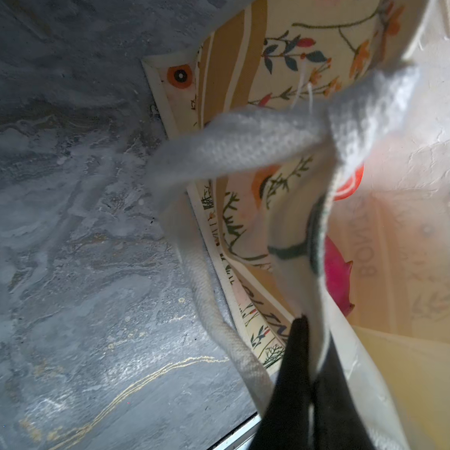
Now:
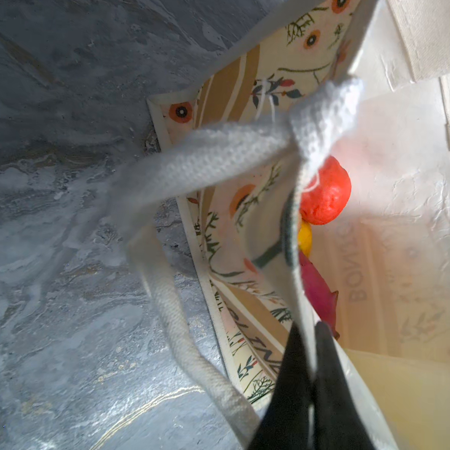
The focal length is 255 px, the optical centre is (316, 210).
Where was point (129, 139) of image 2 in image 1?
[134, 103]
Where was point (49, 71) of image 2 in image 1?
[45, 22]
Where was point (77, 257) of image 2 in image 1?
[83, 226]
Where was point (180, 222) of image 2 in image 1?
[186, 195]
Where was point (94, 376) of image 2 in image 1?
[104, 343]
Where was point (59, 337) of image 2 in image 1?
[68, 304]
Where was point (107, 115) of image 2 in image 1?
[110, 76]
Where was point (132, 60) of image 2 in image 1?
[135, 15]
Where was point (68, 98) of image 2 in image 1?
[68, 55]
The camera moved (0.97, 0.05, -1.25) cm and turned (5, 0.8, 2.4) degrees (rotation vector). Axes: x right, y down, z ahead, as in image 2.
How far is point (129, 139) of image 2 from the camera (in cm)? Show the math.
In image 1: (134, 103)
Lens distortion: small, but non-square pixels can throw off triangulation
Estimated depth ~ 27.8 cm
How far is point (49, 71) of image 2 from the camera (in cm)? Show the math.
In image 1: (45, 22)
Lens distortion: small, but non-square pixels can throw off triangulation
Estimated depth ~ 24.8 cm
